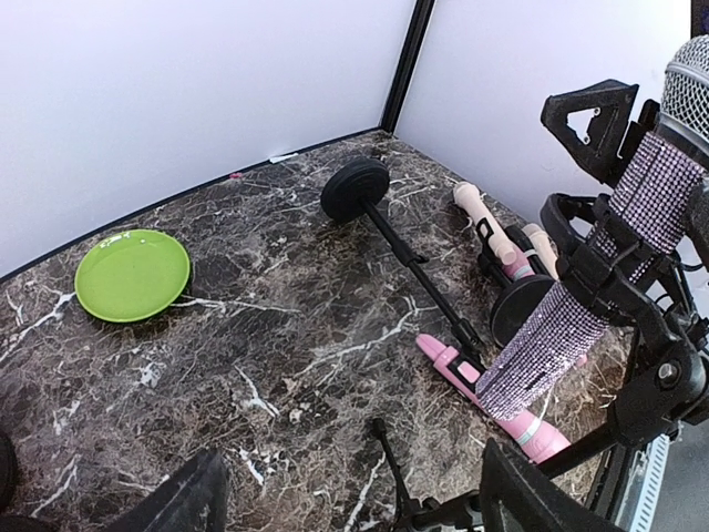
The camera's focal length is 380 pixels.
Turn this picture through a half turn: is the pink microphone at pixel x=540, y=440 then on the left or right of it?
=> left
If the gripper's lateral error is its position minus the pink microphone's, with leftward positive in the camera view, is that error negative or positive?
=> positive
